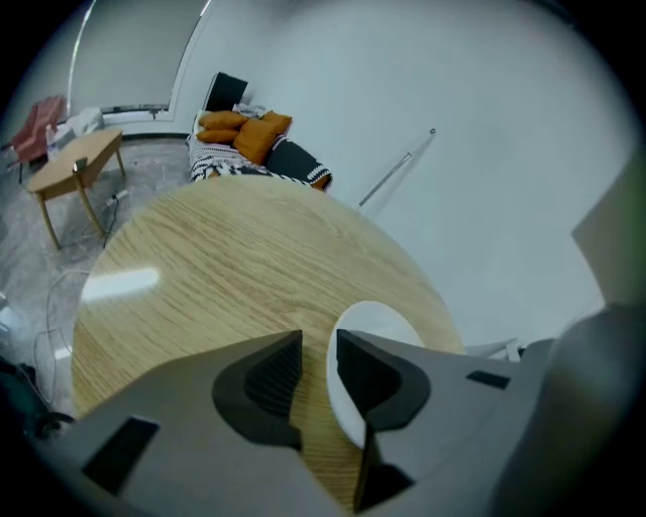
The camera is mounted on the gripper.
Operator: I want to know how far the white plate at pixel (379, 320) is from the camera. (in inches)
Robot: 5.9
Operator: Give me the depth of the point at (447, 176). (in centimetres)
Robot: 49.0
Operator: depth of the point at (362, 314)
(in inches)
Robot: 5.8
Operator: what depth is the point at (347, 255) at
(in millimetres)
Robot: 227
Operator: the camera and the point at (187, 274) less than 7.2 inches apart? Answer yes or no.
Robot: Yes
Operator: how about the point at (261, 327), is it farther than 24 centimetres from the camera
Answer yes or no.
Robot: No
